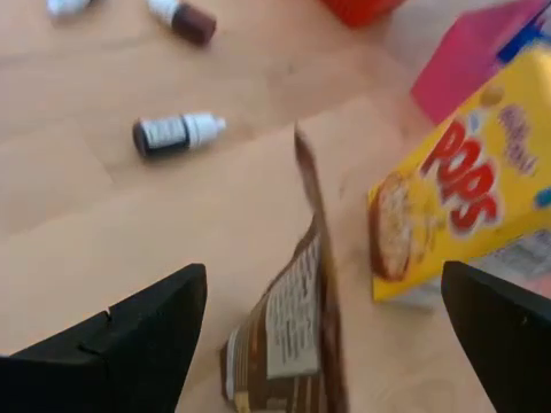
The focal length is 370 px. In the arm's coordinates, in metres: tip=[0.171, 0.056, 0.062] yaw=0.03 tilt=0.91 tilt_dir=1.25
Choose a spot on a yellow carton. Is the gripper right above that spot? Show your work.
Yellow carton: at (491, 188)
Going straight down, the gripper lands at: (241, 323)
Error right in the image ≈ 0.072 m
Error up in the image ≈ 0.042 m
Image right, in the arm's axes = (cos(yaw), sin(yaw)) = (cos(0.03), sin(0.03)) = (1.000, 0.030)
Image up, in the arm's axes = (-sin(yaw), cos(yaw)) = (-0.030, 1.000)
Move = error right × image right + error up × image up = 0.072 × (1.000, 0.030) + 0.042 × (-0.030, 1.000) = (0.071, 0.044) m
Goal = tip + move = (0.171, 0.056) + (0.071, 0.044) = (0.242, 0.100) m
Distance to move = √(0.071² + 0.044²) = 0.084 m
Lined up (within 0.02 m)? 0.084 ≥ 0.02, so no
